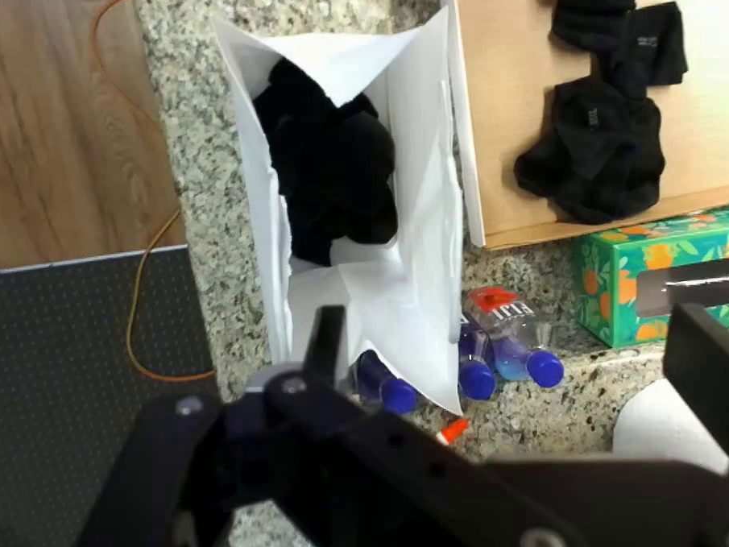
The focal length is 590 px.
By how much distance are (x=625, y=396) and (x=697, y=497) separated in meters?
0.607

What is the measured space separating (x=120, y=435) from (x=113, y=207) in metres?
0.606

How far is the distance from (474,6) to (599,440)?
0.488m

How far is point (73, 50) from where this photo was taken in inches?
53.54

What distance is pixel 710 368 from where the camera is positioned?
13.4cm

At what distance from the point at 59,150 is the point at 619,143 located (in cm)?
126.8

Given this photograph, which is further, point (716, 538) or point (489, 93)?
point (489, 93)

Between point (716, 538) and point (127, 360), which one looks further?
point (127, 360)

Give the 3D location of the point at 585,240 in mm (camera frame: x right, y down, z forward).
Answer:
(257, -38, 672)

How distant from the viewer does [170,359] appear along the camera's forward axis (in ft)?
5.155

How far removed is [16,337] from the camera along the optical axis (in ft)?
4.943

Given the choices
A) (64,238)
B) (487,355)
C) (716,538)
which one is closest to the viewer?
(716,538)

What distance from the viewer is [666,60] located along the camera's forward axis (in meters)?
0.637

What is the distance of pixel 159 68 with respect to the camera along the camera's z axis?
0.591 m

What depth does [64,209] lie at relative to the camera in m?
1.456

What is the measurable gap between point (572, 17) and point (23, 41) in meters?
1.236

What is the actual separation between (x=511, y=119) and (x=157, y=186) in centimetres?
105.6

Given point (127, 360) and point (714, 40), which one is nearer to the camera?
point (714, 40)

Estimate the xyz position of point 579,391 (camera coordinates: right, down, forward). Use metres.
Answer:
(0.232, 0.127, 0.624)

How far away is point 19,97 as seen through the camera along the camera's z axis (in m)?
1.375

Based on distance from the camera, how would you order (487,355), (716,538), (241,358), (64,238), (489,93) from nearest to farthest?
(716,538)
(487,355)
(489,93)
(241,358)
(64,238)

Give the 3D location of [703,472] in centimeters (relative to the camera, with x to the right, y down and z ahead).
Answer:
(5.5, 3.3, 9.3)

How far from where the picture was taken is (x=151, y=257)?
1.500m
